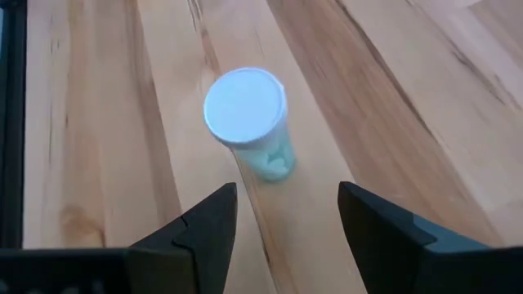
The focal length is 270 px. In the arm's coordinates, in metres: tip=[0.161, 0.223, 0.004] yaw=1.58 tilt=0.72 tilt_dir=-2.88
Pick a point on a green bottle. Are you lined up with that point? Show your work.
Green bottle: pixel (249, 118)
Spot straight below the gripper: (298, 200)
Offset right in the image: about -0.009 m
Offset up in the image: about 0.018 m
Image right, in the arm's axes = (cos(yaw), sin(yaw)) = (cos(1.58), sin(1.58)) = (-0.009, 1.000)
Image up, in the arm's axes = (-sin(yaw), cos(yaw)) = (-1.000, -0.009)
Move = offset right * image right + offset up * image up = -0.009 * (-0.009, 1.000) + 0.018 * (-1.000, -0.009) = (-0.018, -0.009) m
Target = tip + move = (0.161, 0.223) + (-0.018, -0.009) = (0.143, 0.214) m
Length of the move = sqrt((-0.018)^2 + (-0.009)^2) = 0.02012 m
Lined up (within 0.02 m)? 0.02012 >= 0.02, so no
